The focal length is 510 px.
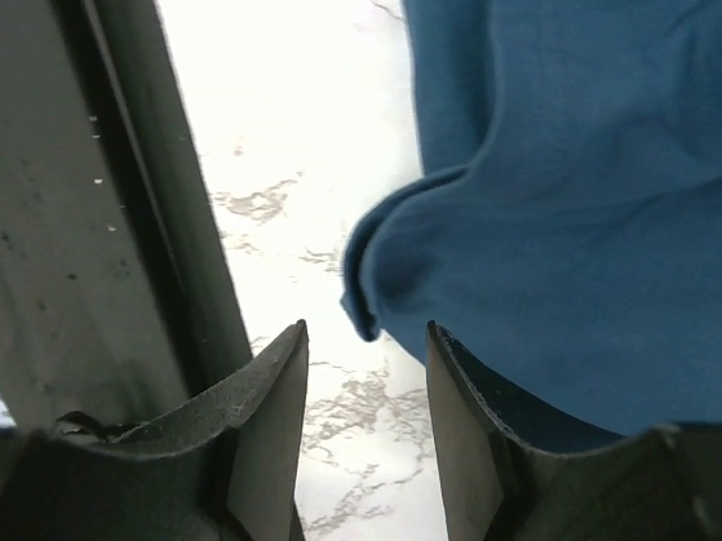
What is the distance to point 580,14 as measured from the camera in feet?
0.436

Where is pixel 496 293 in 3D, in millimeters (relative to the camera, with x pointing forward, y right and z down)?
(186, 50, 9)

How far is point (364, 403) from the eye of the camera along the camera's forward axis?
226 millimetres

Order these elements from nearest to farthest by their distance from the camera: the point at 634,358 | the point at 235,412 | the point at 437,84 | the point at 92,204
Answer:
1. the point at 235,412
2. the point at 437,84
3. the point at 634,358
4. the point at 92,204

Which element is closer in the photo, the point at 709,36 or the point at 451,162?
the point at 709,36

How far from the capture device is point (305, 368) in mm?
148

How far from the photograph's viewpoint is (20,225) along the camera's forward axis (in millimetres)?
221

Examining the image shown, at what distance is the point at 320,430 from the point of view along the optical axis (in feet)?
0.785

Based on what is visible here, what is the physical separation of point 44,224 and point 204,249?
0.231ft

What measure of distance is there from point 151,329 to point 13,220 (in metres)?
0.074

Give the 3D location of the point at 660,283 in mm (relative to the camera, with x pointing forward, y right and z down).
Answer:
(170, 103, 4)

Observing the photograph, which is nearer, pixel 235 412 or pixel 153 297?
pixel 235 412

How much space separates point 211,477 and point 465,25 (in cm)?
14.0

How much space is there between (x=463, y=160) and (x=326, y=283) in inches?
2.93

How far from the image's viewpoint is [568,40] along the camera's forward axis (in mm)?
131

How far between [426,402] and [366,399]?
27 millimetres

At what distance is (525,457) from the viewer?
58 mm

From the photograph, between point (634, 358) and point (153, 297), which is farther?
point (153, 297)

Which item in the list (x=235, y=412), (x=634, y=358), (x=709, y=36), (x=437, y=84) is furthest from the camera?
(x=634, y=358)

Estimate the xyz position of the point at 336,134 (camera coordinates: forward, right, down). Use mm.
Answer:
(178, -9, -48)

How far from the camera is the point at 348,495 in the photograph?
0.254 metres

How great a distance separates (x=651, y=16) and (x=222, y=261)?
17.1cm

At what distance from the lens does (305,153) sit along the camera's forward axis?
18.4cm
